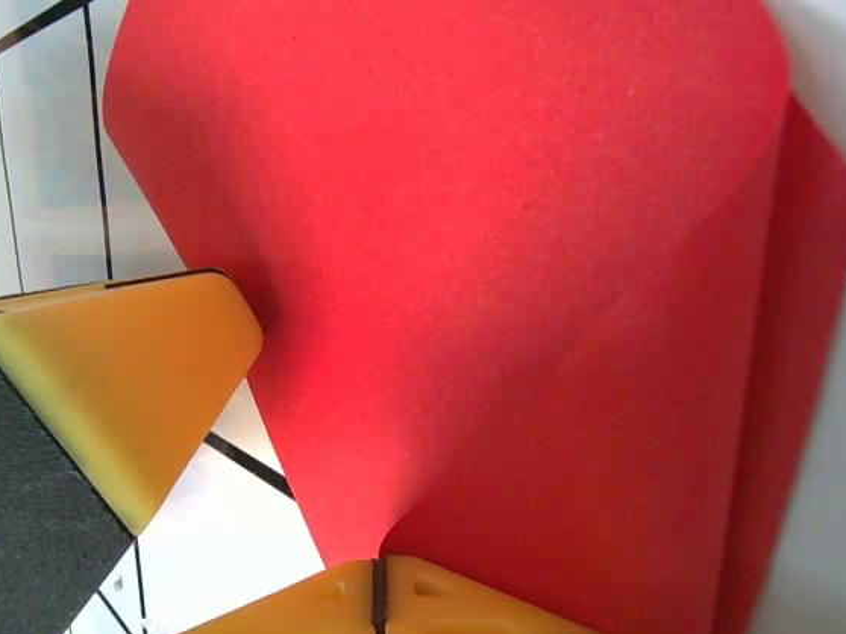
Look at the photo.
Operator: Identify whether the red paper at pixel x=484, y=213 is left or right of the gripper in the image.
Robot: Right.
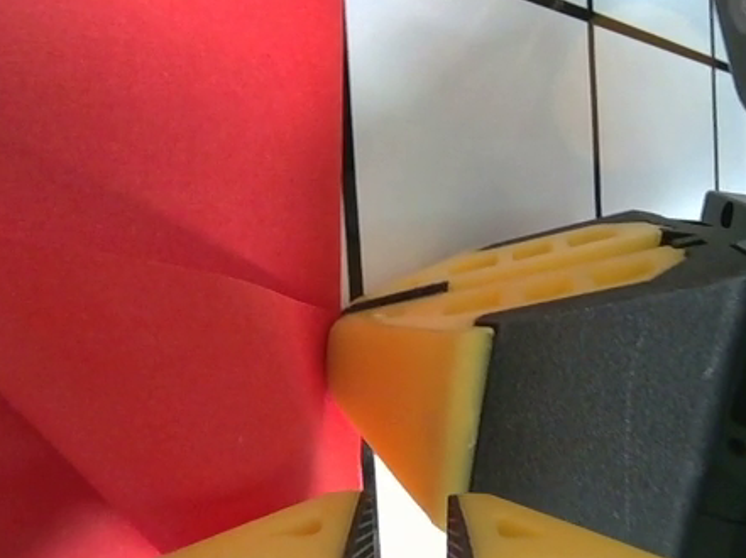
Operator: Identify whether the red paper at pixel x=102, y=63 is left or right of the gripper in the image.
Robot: Left.
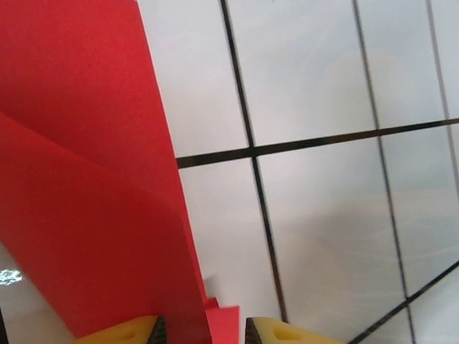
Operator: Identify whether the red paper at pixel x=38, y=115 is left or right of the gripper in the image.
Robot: Left.
